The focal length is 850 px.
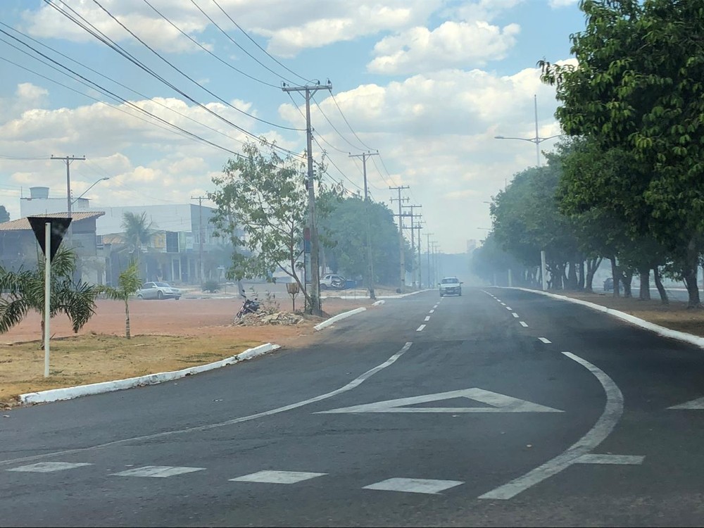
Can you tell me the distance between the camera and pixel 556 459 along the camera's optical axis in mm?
7668

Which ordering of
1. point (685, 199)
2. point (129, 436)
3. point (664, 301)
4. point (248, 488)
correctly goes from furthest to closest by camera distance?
point (664, 301) > point (685, 199) > point (129, 436) > point (248, 488)

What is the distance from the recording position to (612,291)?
72250mm

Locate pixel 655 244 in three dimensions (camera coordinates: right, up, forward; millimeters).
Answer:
(11542, 736, 32281)

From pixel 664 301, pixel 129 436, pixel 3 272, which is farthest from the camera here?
pixel 664 301

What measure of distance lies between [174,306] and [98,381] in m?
40.9

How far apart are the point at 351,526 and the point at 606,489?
2.13 metres

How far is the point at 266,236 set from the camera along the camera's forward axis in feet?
125

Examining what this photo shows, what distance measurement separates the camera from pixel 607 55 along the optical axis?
51.6 feet

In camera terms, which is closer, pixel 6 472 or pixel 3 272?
pixel 6 472

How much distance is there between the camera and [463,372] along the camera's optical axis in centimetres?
1550

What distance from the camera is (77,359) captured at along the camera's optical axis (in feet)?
63.8

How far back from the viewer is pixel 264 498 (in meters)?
6.47

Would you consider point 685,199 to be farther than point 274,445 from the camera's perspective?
Yes

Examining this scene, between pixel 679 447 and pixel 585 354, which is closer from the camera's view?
pixel 679 447

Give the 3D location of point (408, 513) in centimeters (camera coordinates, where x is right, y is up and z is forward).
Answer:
(39, -173, 589)

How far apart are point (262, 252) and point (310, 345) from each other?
48.9 feet

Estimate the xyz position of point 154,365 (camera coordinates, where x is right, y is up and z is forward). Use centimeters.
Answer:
(-427, -220, 1838)

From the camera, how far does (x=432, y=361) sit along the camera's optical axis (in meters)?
17.8

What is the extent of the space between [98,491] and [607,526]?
4.01m

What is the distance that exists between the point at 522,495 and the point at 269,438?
3.71 meters

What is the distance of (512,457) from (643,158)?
923 cm

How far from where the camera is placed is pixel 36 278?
2133 centimetres
